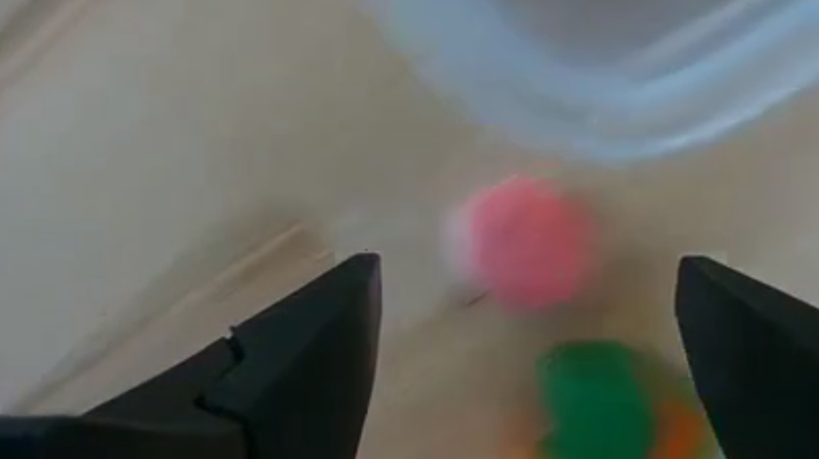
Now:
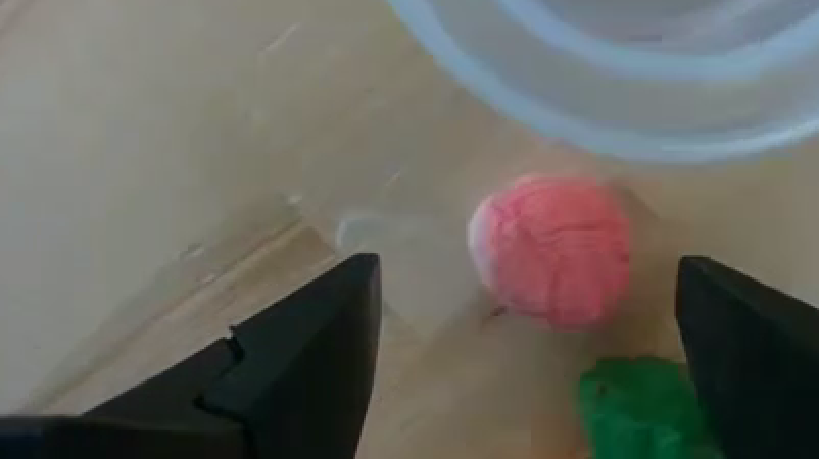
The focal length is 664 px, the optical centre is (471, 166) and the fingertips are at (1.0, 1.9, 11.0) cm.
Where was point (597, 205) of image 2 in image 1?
[561, 205]
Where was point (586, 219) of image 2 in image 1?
[551, 217]
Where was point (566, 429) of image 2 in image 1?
[532, 404]
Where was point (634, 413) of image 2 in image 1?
[592, 389]
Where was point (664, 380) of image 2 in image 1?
[620, 361]
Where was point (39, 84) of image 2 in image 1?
[68, 99]
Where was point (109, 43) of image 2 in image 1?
[134, 63]
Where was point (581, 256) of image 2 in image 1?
[547, 251]
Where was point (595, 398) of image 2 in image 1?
[558, 377]
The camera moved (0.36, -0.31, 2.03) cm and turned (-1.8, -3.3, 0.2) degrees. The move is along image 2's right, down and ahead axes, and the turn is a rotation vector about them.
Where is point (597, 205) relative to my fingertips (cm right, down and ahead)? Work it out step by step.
Same point in image 1: (561, 205)
Lens distortion: small
With the camera's turn undone = (561, 205) rotated by (1.8, 3.3, -0.2) degrees = (600, 184)
Shift in y = 184 − 205 = -21 px
Pixels from centre = 184 − 166 = 18 px
Depth = (focal length × move down − pixels from centre × move ahead) ÷ shift = (664 × (-0.31) − 18 × 2.03) ÷ (-21) = (-205.84 − 36.54) ÷ (-21) = -242.38 ÷ (-21) = 11.5 cm
Right of the camera = (x − centre x) × depth ÷ focal length = (597 − 471) × 11.5 ÷ 664 = 2.2 cm
Down from the camera = (y − centre y) × depth ÷ focal length = (205 − 166) × 11.5 ÷ 664 = 0.7 cm
From the fingertips = (right, down, depth) − fingertips = (2.2, 0.7, 11.5) − (1.0, 1.9, 11.0) = (1.2, -1.2, 0.5) cm
Would the fingertips close on that exact spot? maybe
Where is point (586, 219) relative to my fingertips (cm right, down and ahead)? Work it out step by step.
Same point in image 1: (551, 217)
Lens distortion: small
With the camera's turn undone = (551, 217) rotated by (1.8, 3.3, -0.2) degrees = (590, 196)
Shift in y = 196 − 219 = -23 px
Pixels from centre = 196 − 166 = 30 px
Depth = (focal length × move down − pixels from centre × move ahead) ÷ shift = (664 × (-0.31) − 30 × 2.03) ÷ (-23) = (-205.84 − 60.9) ÷ (-23) = -266.74 ÷ (-23) = 11.6 cm
Right of the camera = (x − centre x) × depth ÷ focal length = (586 − 471) × 11.6 ÷ 664 = 2.0 cm
Down from the camera = (y − centre y) × depth ÷ focal length = (219 − 166) × 11.6 ÷ 664 = 0.9 cm
From the fingertips = (right, down, depth) − fingertips = (2.0, 0.9, 11.6) − (1.0, 1.9, 11.0) = (1.0, -1.0, 0.6) cm
Would the fingertips close on that exact spot? maybe
